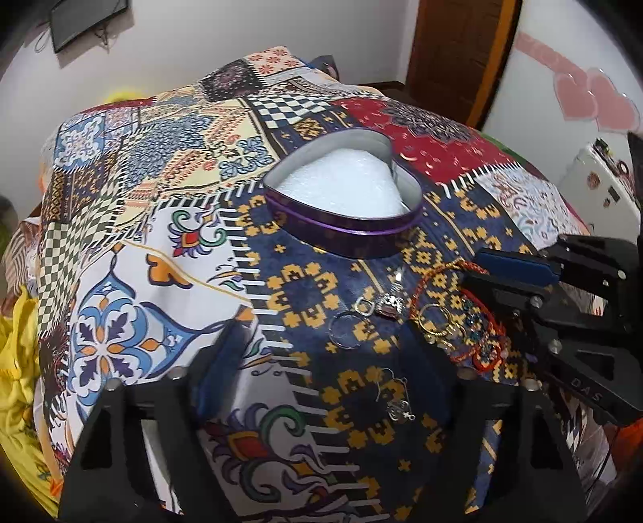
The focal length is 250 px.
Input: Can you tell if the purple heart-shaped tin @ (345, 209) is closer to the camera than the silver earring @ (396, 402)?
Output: no
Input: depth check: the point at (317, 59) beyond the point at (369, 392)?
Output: yes
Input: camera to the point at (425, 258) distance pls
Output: 14.4 cm.
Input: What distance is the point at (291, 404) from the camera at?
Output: Looks like 9.1 cm.
